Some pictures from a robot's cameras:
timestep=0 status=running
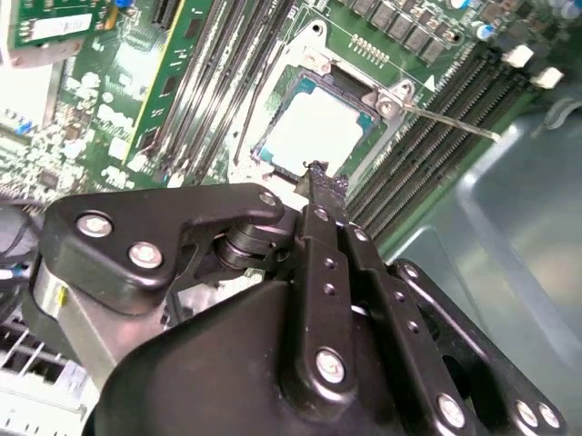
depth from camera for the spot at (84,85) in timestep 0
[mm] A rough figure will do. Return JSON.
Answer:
{"estimate_mm": 196}
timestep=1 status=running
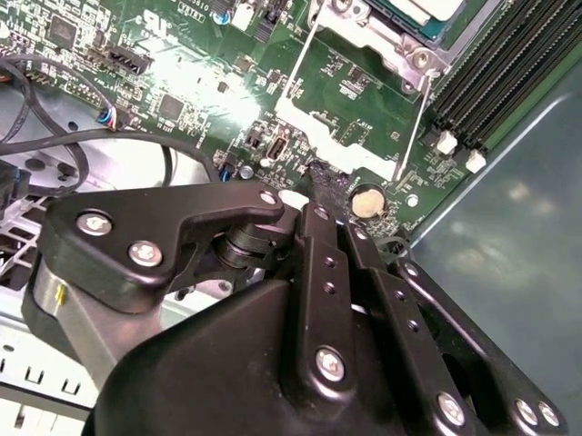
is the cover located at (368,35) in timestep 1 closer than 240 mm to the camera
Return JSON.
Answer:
{"estimate": true}
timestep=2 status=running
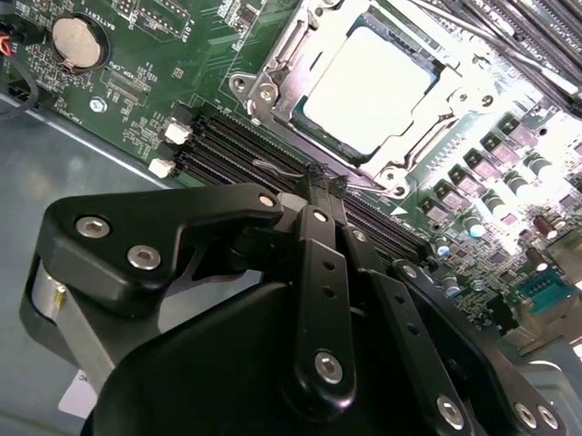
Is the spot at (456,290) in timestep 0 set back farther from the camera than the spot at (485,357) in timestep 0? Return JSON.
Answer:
{"estimate": true}
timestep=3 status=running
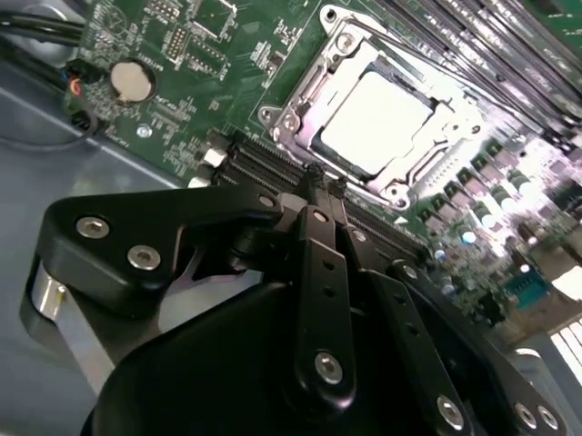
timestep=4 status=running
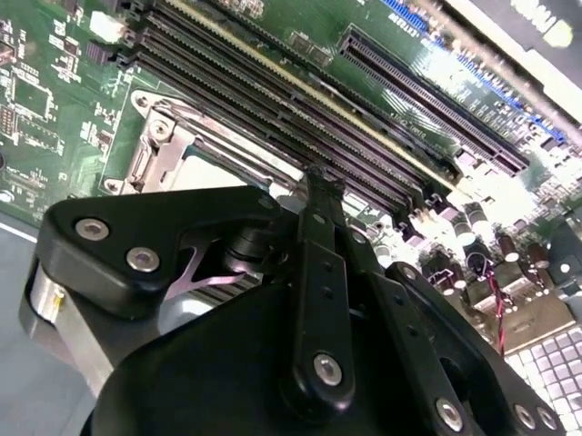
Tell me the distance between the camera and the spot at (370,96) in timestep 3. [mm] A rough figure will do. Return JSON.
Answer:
{"estimate_mm": 174}
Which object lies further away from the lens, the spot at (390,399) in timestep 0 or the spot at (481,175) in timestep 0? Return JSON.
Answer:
{"estimate": "spot at (481,175) in timestep 0"}
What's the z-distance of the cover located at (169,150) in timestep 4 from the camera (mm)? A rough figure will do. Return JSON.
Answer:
{"estimate_mm": 162}
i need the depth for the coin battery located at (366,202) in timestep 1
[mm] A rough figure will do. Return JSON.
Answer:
{"estimate_mm": 214}
